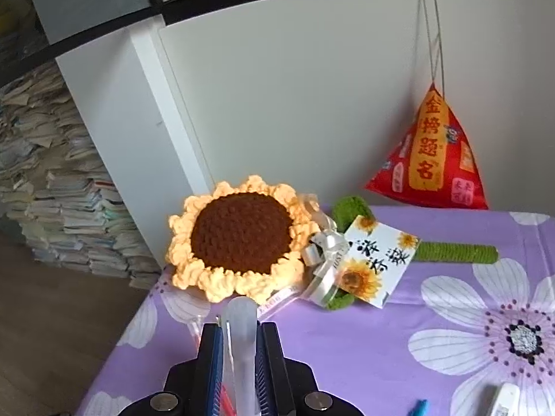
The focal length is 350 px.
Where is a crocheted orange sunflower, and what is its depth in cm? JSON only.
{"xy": [239, 239], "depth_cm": 41.5}
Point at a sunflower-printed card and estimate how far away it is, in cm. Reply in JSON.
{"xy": [379, 255], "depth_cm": 38.6}
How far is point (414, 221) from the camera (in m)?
0.44
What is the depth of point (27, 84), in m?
0.85
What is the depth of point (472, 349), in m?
0.29
